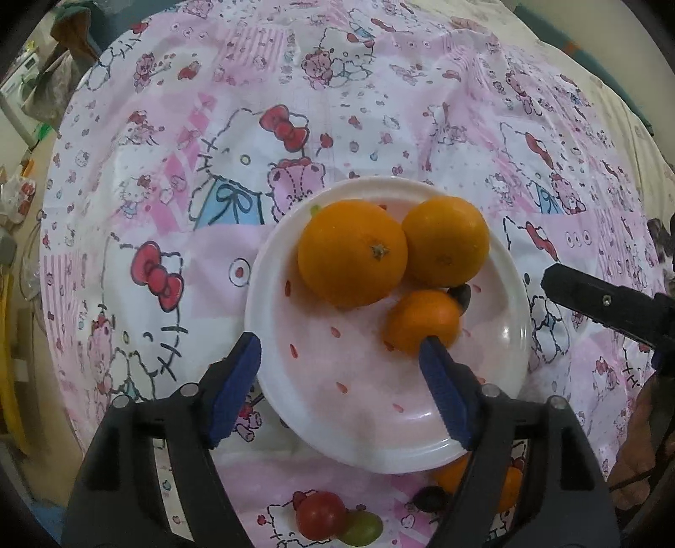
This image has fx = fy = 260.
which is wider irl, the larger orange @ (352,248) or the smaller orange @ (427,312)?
the larger orange
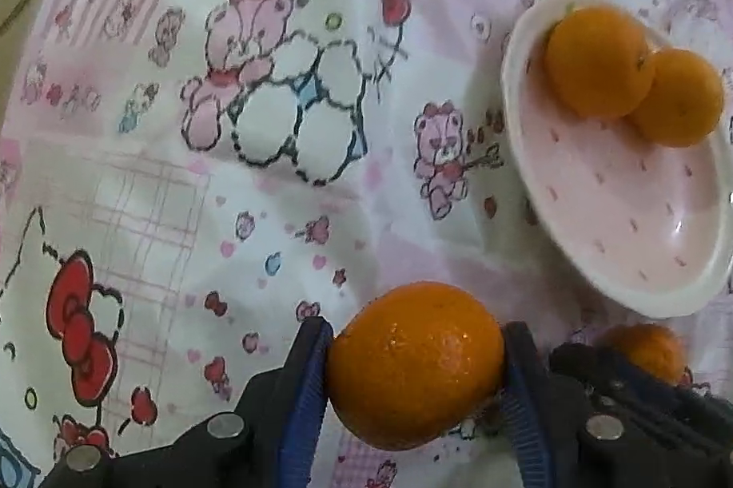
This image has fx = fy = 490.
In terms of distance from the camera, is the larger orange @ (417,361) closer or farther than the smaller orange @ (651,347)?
closer
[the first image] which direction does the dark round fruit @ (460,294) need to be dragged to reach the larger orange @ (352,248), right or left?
left
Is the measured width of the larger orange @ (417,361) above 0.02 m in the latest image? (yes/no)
yes
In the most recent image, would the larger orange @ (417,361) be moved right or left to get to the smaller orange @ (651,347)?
right
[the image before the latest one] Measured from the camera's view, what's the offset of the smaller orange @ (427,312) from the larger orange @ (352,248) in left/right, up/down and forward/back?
right 0.046 m / down 0.036 m / forward 0.021 m
